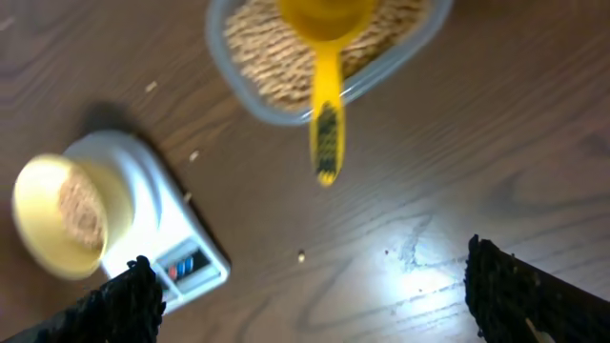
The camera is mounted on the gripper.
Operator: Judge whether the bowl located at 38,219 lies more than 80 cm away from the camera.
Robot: no
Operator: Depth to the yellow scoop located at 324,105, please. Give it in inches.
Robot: roughly 8.2 in
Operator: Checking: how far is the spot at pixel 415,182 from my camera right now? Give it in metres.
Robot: roughly 0.276 m
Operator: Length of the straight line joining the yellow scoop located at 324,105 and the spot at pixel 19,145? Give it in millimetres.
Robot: roughly 452 mm
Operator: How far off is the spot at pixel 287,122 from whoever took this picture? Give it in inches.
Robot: roughly 8.9 in
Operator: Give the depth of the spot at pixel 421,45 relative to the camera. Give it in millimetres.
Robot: roughly 195 mm
